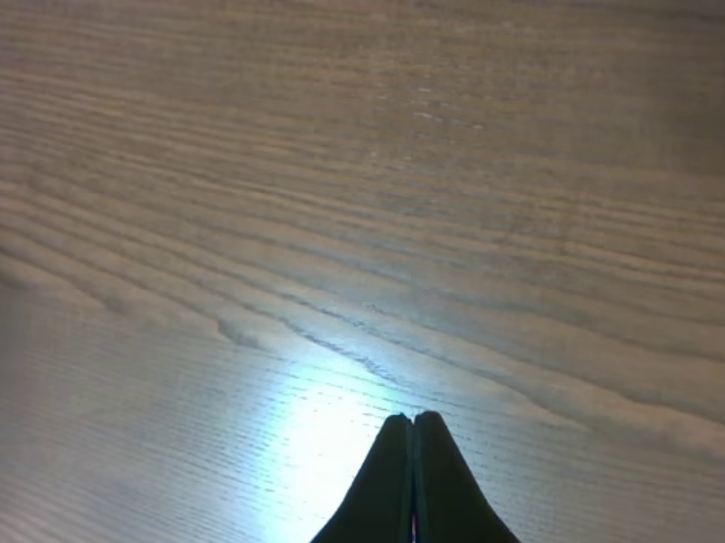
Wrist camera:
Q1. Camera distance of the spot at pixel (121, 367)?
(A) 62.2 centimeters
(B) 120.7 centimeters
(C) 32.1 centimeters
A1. (C) 32.1 centimeters

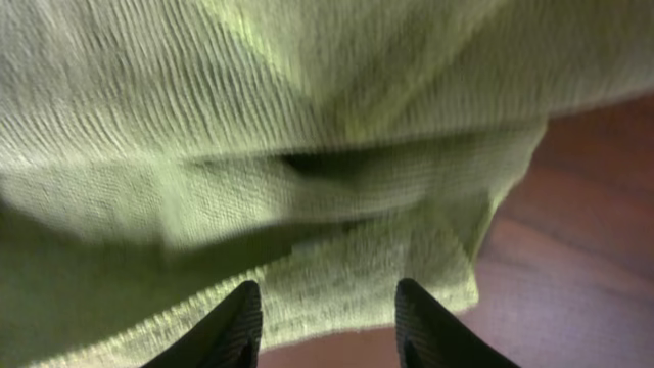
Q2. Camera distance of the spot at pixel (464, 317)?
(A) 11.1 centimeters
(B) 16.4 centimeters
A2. (B) 16.4 centimeters

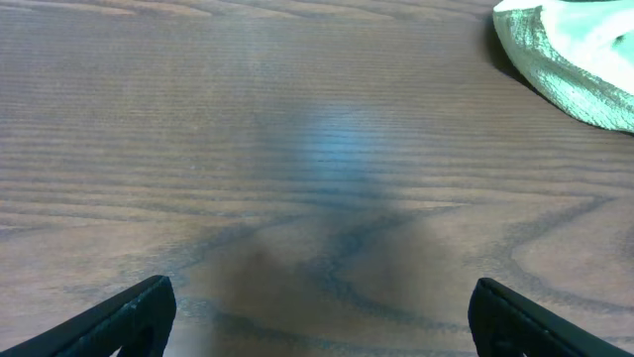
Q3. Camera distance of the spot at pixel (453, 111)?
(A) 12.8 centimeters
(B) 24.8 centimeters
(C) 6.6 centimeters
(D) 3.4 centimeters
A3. (B) 24.8 centimeters

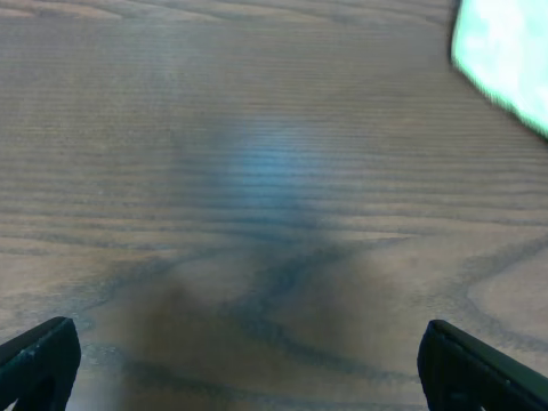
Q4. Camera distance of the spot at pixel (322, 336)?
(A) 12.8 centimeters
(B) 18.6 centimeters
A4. (B) 18.6 centimeters

